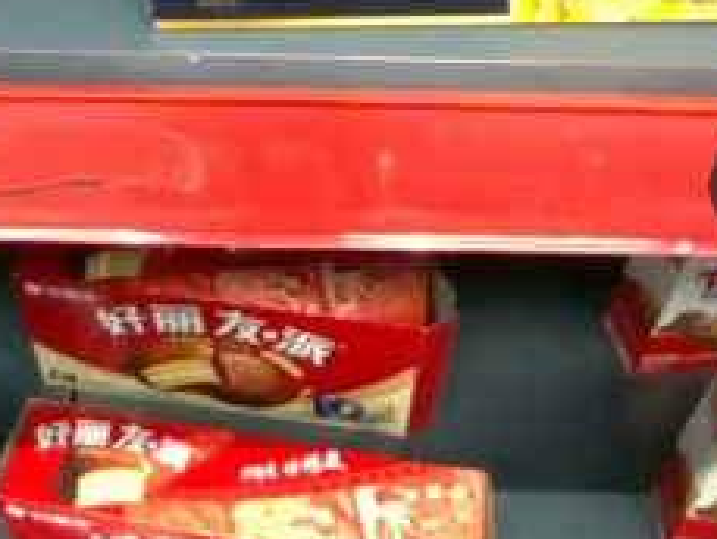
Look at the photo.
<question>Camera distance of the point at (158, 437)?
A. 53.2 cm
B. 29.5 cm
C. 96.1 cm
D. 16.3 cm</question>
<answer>A</answer>
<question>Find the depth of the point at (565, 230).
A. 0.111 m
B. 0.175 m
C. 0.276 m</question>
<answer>C</answer>
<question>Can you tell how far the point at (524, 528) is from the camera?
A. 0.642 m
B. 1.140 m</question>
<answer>A</answer>
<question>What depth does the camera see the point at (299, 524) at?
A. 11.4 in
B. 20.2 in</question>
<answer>B</answer>
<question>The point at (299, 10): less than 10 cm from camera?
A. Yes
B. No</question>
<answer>B</answer>
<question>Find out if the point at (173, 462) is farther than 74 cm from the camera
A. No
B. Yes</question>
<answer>A</answer>
